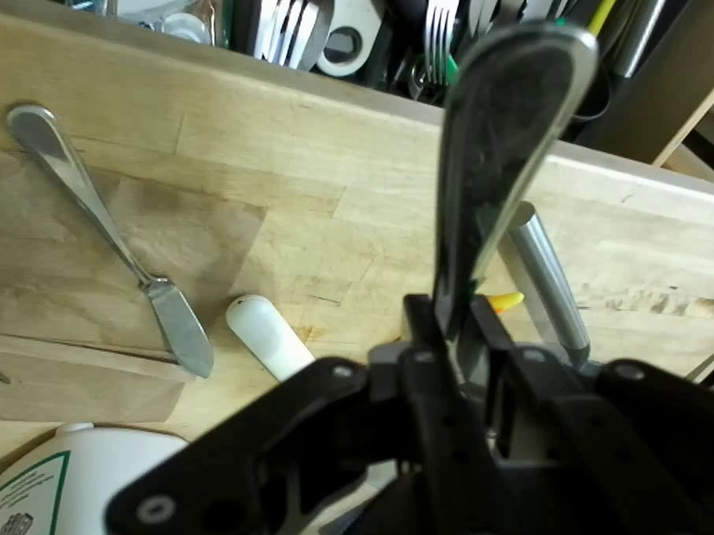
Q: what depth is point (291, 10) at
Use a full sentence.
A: The depth of point (291, 10) is 0.398 m.
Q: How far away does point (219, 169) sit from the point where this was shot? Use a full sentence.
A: As far as I can tell, point (219, 169) is 0.282 m from the camera.
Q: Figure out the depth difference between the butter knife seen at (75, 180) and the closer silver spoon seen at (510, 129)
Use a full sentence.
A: Measured from the camera, the butter knife seen at (75, 180) sits behind the silver spoon seen at (510, 129) by 0.142 m.
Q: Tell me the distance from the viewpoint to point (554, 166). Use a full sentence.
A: As far as I can tell, point (554, 166) is 0.342 m from the camera.
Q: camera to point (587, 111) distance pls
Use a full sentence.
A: Seen from the camera, point (587, 111) lies at a depth of 0.471 m.
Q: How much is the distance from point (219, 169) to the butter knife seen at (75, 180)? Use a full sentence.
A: The vector from point (219, 169) to the butter knife seen at (75, 180) has a length of 0.066 m.
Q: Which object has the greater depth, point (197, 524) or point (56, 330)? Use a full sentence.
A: Between point (56, 330) and point (197, 524), the one that lies farther from the camera is point (56, 330).
